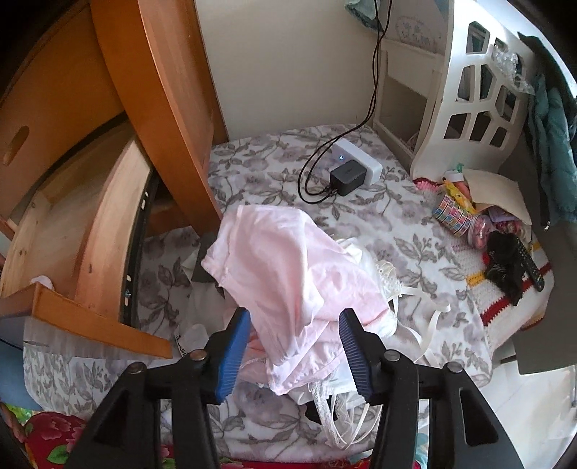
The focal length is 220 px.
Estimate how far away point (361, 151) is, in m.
0.405
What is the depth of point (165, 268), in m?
0.358
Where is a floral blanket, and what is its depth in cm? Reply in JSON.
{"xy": [397, 224], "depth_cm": 37.0}
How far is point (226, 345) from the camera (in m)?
0.083
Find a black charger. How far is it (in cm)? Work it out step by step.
Position in the image: (355, 170)
Endpoints: (339, 165), (355, 189)
Size in pixels = √((355 - 339)² + (189 - 165)²) = 29 px
True size ≈ 5.4 cm
Distance from the camera = focal length · true size / size in pixels = 220 · 5.4 / 29 = 41.0 cm
